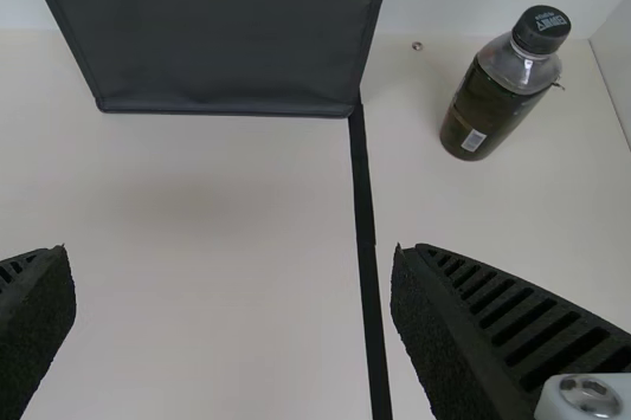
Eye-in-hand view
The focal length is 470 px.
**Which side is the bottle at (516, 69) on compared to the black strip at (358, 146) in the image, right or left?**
right

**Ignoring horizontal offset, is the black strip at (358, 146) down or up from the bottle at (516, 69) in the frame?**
down

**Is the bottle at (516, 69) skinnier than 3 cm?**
no

